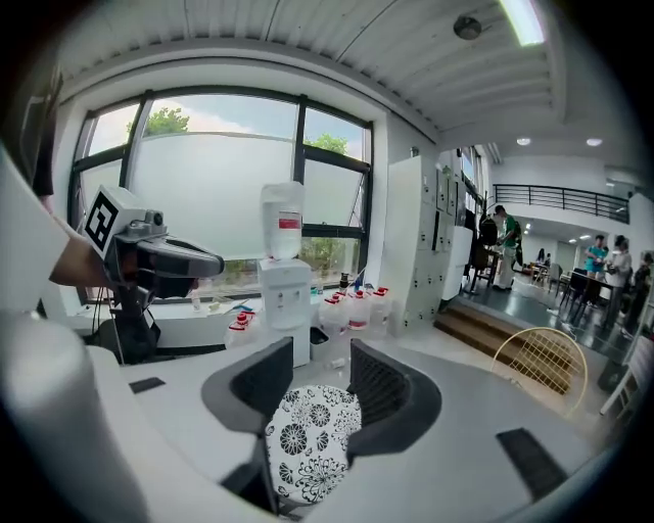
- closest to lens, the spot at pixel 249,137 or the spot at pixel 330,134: the spot at pixel 249,137
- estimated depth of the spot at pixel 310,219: 1.6 m
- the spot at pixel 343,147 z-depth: 1.6 m
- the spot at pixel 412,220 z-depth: 1.3 m
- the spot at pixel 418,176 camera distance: 1.2 m
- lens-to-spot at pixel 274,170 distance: 1.3 m
